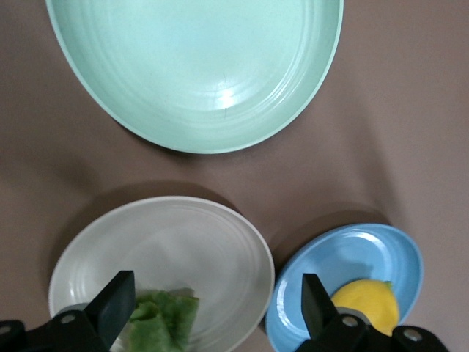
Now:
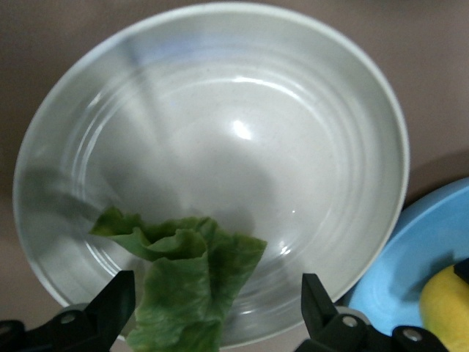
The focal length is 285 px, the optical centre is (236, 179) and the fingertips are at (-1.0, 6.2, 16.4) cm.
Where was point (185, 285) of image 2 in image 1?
[151, 335]
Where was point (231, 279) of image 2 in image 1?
[182, 325]
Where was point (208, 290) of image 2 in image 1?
[167, 335]
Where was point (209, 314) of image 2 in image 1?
[171, 349]
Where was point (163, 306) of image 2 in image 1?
[141, 350]
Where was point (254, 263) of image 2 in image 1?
[193, 314]
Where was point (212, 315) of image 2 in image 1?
[174, 349]
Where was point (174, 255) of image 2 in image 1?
[142, 318]
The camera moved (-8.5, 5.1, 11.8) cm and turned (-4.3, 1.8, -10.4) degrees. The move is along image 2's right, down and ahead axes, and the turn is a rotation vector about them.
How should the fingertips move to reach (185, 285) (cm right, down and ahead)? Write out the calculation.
In image 1: (151, 335)
Lens distortion: small
Without the rotation = (151, 335) rotated by (4.3, -1.8, 10.4) degrees = (120, 292)
Parallax in x = 120 - 185 = -65 px
Pixels from centre = 120 - 236 = -116 px
Depth = (focal length × move right - pixels from centre × move ahead) / parallax = (285 × (-8.5) - (-116) × 11.8) / (-65) = (-2422.5 - (-1368.8)) / (-65) = -1053.7 / (-65) = 16.2 cm
Right of the camera = (x - centre x) × depth / focal length = (185 - 236) × 16.2 / 285 = -2.9 cm
Down from the camera = (y - centre y) × depth / focal length = (285 - 179) × 16.2 / 285 = 6.0 cm
From the fingertips = (right, down, depth) - fingertips = (-2.9, 6.0, 16.2) - (-1.0, 6.2, 16.4) = (-1.9, -0.2, -0.2) cm
If I closed now, would that point be between the fingertips? yes
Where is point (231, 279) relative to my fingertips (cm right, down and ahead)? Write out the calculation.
In image 1: (182, 325)
Lens distortion: small
Without the rotation = (182, 325) rotated by (4.3, -1.8, 10.4) degrees = (152, 288)
Parallax in x = 152 - 231 = -79 px
Pixels from centre = 152 - 236 = -84 px
Depth = (focal length × move right - pixels from centre × move ahead) / parallax = (285 × (-8.5) - (-84) × 11.8) / (-79) = (-2422.5 - (-991.2)) / (-79) = -1431.3 / (-79) = 18.1 cm
Right of the camera = (x - centre x) × depth / focal length = (231 - 236) × 18.1 / 285 = -0.3 cm
Down from the camera = (y - centre y) × depth / focal length = (279 - 179) × 18.1 / 285 = 6.4 cm
From the fingertips = (right, down, depth) - fingertips = (-0.3, 6.4, 18.1) - (-1.0, 6.2, 16.4) = (0.7, 0.2, 1.7) cm
If I closed now, would that point be between the fingertips? no
